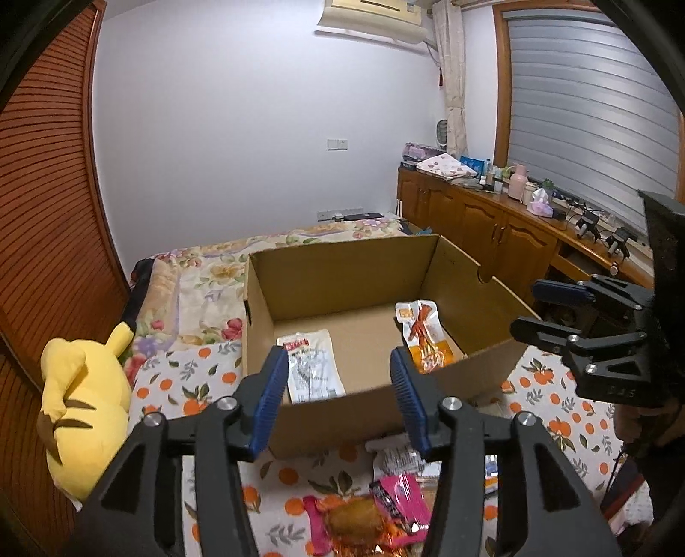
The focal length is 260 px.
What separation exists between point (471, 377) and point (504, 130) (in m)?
2.004

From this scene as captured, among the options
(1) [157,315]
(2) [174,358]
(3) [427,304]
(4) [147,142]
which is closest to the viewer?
(2) [174,358]

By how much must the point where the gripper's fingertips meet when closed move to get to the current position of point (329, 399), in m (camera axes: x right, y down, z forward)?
(-0.008, 0.042, 0.035)

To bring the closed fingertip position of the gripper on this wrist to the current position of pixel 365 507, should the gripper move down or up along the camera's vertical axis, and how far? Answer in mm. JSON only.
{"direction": "down", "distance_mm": 151}

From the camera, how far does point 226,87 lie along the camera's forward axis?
1305 millimetres

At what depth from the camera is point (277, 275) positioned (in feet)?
1.193

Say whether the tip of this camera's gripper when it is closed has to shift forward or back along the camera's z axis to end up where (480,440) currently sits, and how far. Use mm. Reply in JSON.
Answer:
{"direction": "back", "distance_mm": 74}

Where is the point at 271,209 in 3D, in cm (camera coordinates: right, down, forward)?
(-54.3, -58.5, 195.5)

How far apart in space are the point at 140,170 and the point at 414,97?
227.0 centimetres

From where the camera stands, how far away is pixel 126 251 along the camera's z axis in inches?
63.00

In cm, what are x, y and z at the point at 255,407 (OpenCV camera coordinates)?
(-2.7, 3.9, 7.4)

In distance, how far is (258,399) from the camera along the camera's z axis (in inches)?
3.07

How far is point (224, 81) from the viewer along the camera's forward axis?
4.170 feet

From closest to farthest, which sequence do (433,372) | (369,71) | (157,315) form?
(433,372), (157,315), (369,71)

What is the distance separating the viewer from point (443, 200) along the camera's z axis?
172.7cm

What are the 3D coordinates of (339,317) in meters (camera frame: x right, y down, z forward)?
(-0.002, 0.052, 0.416)

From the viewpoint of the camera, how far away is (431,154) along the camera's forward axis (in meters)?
1.834

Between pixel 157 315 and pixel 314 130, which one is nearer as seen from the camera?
pixel 157 315

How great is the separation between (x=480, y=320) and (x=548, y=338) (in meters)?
0.208

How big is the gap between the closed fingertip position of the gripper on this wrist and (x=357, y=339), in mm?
251

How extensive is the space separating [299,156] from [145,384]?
1.888m

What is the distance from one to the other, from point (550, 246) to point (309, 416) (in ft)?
4.600

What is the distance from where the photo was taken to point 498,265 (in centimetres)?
139.2

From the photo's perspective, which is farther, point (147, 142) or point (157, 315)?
point (147, 142)

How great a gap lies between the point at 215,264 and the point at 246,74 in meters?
1.385

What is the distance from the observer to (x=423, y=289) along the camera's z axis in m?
0.445

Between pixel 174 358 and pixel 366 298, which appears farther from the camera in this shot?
pixel 366 298
